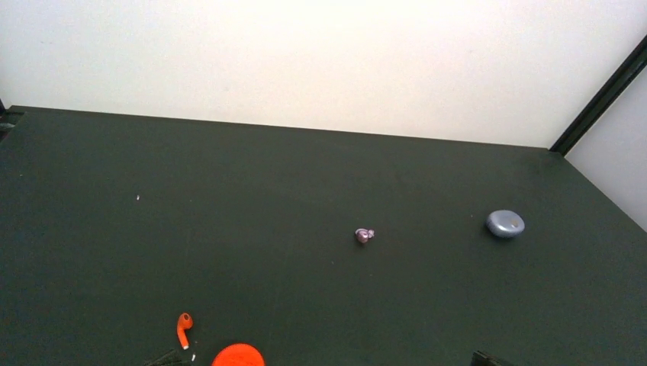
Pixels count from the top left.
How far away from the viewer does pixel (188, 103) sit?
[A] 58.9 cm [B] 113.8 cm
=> [A] 58.9 cm
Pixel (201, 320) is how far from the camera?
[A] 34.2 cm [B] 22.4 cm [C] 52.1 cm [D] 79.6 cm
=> [A] 34.2 cm
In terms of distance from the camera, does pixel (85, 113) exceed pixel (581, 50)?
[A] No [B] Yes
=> [A] No
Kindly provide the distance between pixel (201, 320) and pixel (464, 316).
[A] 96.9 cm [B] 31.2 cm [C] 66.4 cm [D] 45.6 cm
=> [B] 31.2 cm
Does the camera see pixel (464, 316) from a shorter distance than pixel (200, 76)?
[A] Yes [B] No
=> [A] Yes
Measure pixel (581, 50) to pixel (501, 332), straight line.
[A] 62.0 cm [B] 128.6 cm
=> [A] 62.0 cm
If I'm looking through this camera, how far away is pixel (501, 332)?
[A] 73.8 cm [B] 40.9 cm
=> [B] 40.9 cm
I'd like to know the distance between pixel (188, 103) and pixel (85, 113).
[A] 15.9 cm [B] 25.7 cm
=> [A] 15.9 cm
